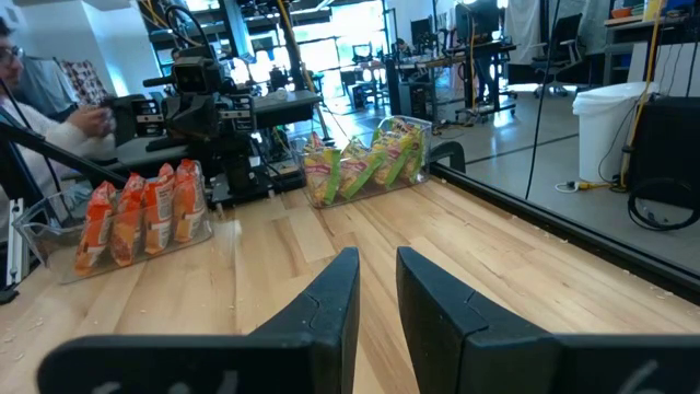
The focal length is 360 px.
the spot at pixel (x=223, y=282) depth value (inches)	18.1
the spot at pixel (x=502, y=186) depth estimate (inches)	109.4
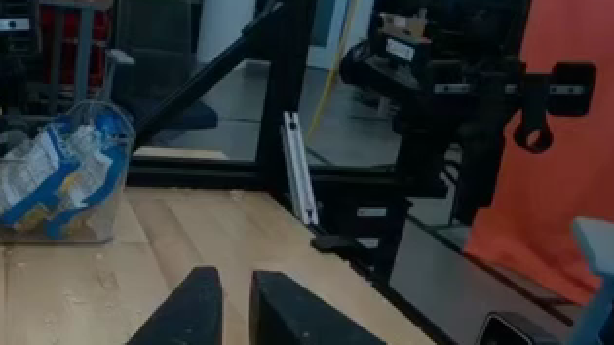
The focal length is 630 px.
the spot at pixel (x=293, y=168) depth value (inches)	31.4
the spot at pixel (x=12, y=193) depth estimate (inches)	20.9
